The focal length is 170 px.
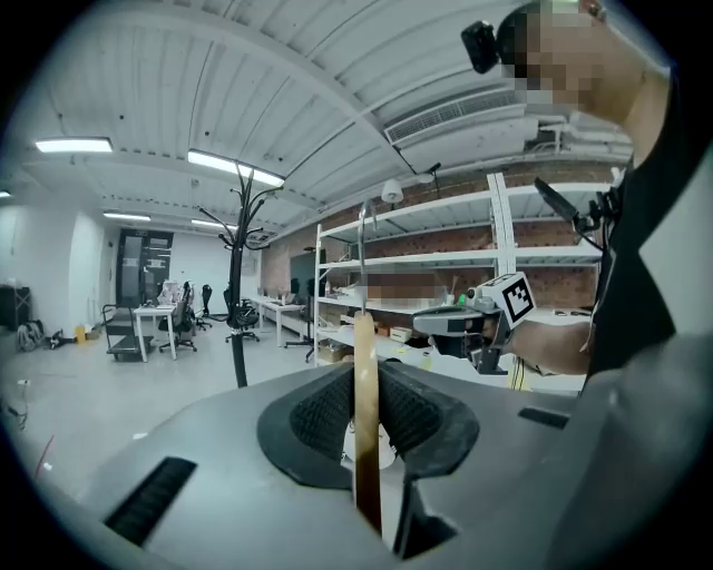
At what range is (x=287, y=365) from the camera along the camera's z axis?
2.246m

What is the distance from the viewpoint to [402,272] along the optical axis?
204.1cm

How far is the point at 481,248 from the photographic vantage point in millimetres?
1463

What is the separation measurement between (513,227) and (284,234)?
451.6 cm

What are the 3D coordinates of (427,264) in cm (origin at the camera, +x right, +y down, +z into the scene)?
(74.5, -20.7, 176.3)

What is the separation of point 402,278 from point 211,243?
5.547 meters

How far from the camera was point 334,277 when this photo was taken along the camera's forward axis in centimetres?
282.0

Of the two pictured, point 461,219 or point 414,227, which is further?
point 414,227

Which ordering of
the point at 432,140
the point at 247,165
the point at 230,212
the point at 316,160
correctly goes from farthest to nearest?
1. the point at 230,212
2. the point at 316,160
3. the point at 247,165
4. the point at 432,140

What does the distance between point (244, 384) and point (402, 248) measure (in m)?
2.009

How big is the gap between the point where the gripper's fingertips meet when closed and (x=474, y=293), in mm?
249

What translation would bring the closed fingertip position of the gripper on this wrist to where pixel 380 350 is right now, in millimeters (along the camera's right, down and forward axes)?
(189, 565, 1376)

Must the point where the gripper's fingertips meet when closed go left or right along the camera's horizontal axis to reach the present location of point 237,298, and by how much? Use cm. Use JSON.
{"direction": "left", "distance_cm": 52.8}

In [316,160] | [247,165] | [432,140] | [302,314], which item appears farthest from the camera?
[302,314]

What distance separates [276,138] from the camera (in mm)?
1483

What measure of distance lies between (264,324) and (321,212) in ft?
11.112

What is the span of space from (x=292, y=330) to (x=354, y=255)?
2.540 metres

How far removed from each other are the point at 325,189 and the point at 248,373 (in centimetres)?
316.8

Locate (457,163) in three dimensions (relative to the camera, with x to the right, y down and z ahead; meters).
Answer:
(1.074, -1.319, 1.457)

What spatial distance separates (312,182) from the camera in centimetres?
249.7

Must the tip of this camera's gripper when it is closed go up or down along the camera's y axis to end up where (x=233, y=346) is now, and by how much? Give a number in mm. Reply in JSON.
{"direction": "down", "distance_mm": 231}

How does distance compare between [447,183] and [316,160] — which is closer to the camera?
[447,183]

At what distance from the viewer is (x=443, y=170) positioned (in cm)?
156.7

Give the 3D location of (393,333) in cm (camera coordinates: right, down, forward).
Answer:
(36.4, 52.9, 171.0)

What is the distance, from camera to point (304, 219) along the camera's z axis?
11.459 ft

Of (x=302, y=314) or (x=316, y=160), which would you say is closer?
(x=316, y=160)

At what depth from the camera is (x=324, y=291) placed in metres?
2.340
